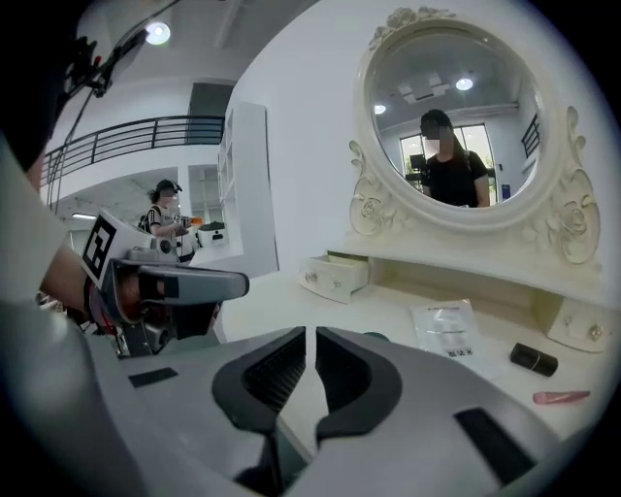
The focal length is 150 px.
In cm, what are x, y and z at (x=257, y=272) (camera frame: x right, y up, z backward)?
(-38.3, -14.5, -102.9)

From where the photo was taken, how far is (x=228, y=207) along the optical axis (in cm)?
136.6

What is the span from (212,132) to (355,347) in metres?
3.905

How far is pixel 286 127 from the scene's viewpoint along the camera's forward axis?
704 millimetres

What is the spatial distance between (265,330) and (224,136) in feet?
5.595

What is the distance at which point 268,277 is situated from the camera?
0.476m

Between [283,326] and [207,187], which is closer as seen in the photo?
[283,326]

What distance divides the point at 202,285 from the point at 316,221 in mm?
610

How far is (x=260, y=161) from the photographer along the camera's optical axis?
0.917 meters

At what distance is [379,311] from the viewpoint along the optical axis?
0.798 feet

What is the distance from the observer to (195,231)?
6.641 feet

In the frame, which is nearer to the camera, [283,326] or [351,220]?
[283,326]

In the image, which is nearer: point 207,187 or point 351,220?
point 351,220

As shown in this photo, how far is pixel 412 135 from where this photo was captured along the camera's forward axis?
0.282 m

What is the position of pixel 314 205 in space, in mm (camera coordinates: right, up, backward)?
(22, 222, -669)

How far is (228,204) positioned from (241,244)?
690 millimetres

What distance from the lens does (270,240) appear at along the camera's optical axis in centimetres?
105.6
